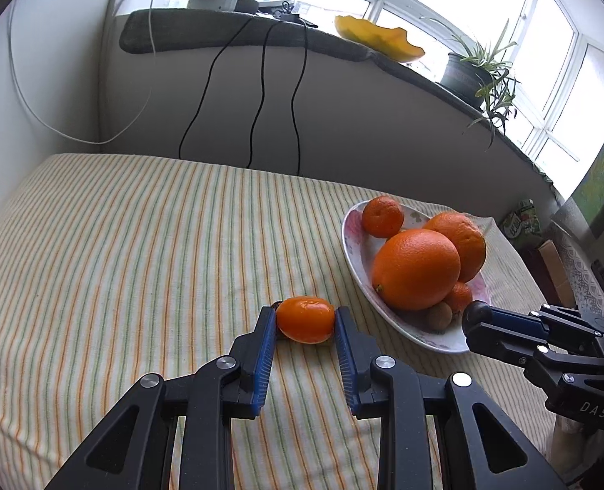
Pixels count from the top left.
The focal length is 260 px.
Q: Is point (343, 164) less than 1000 millimeters away from where the picture was taken? Answer yes or no.
A: Yes
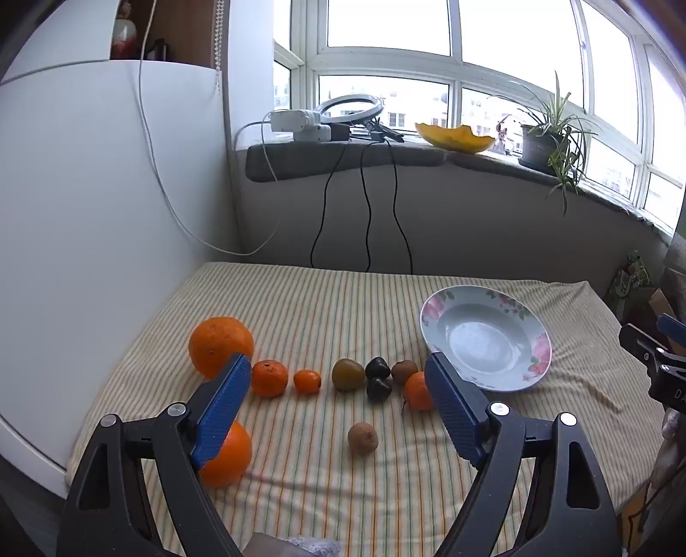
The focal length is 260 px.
Q: Is point (145, 106) less than 490 millimeters away from where the picture was taken? Answer yes or no.
A: Yes
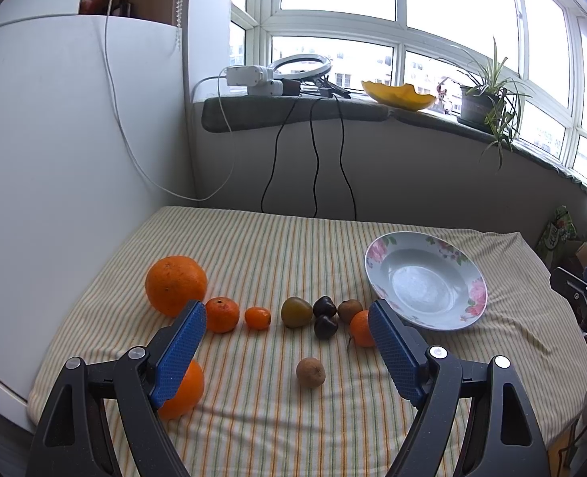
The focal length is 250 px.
Q: Is point (375, 313) less than 210 millimeters away from where the picture was taken? Answer yes or no.
A: Yes
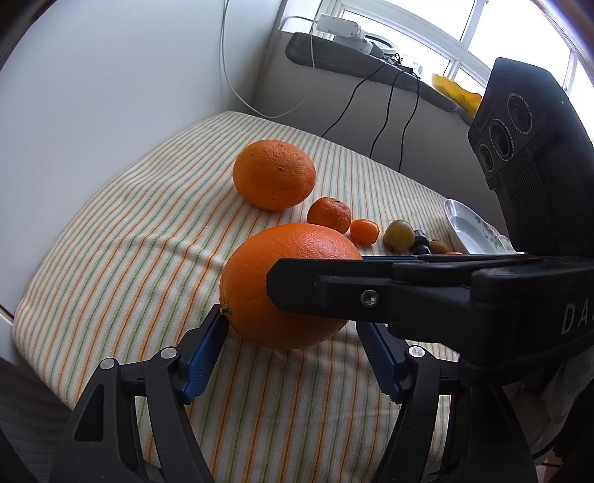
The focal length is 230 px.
Q: Is point (210, 182) less than 90 millimeters away from where the picture was taken? Answer yes or no.
A: No
